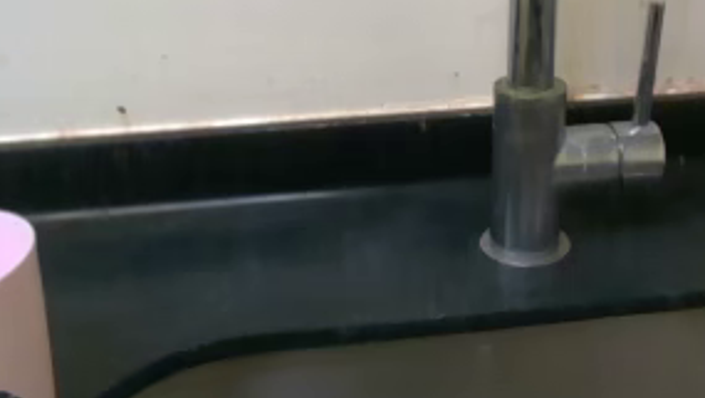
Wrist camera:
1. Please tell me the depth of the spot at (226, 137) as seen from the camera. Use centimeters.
around 44.2 cm
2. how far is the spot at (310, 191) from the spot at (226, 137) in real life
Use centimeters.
around 5.4 cm
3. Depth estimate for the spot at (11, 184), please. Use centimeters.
around 45.9 cm
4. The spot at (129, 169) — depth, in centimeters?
around 45.3 cm
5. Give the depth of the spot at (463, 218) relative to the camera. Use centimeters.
around 40.1 cm
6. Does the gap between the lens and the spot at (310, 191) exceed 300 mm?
yep
